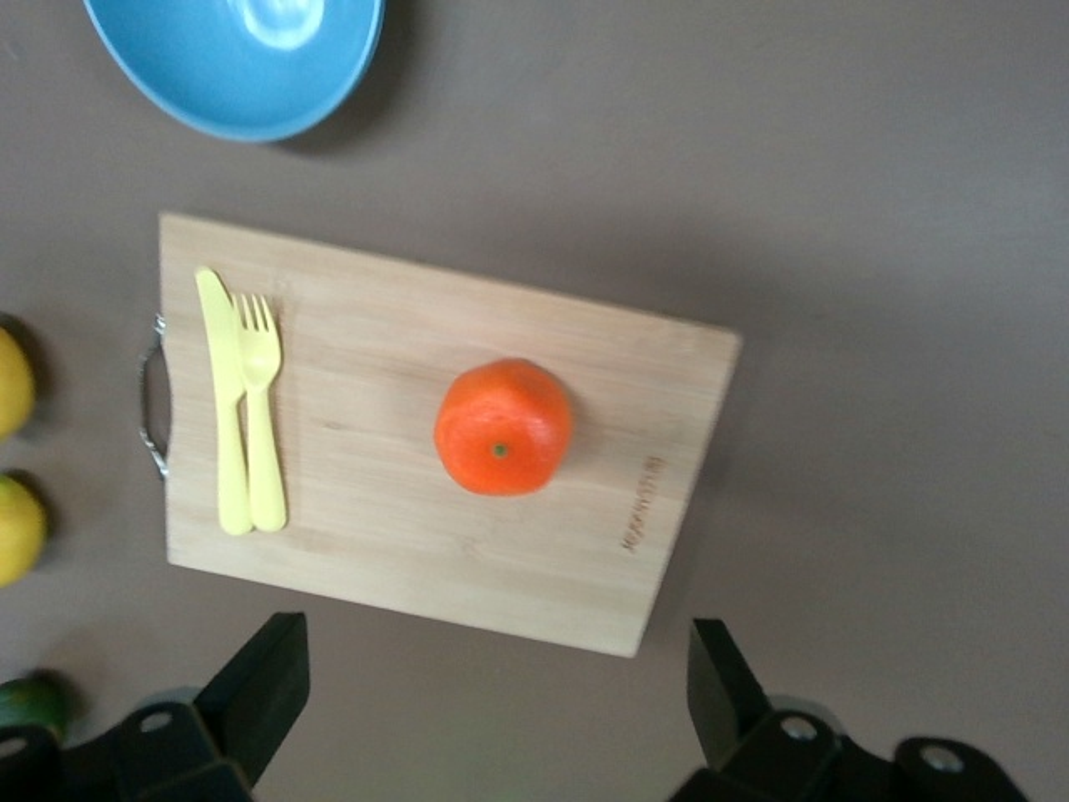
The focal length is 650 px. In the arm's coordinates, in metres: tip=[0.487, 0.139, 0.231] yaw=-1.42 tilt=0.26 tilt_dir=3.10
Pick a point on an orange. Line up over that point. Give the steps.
Orange: at (503, 430)
Going straight down, the gripper lands at: (536, 411)
Gap right in the picture ≈ -0.017 m
Gap up in the picture ≈ -0.008 m
Picture right, in the arm's axes = (cos(yaw), sin(yaw)) = (cos(-1.42), sin(-1.42)) = (0.150, -0.989)
Picture up, in the arm's axes = (-sin(yaw), cos(yaw)) = (0.989, 0.150)
Move = gap right · picture right + gap up · picture up = -0.017 · (0.150, -0.989) + (-0.008) · (0.989, 0.150) = (-0.010, 0.016) m
New position = tip + move = (0.487, 0.139) + (-0.010, 0.016) = (0.477, 0.155) m
Length of the move = √((-0.010)² + 0.016²) = 0.019 m
Already lined up (within 0.02 m)? 0.019 < 0.02, so yes
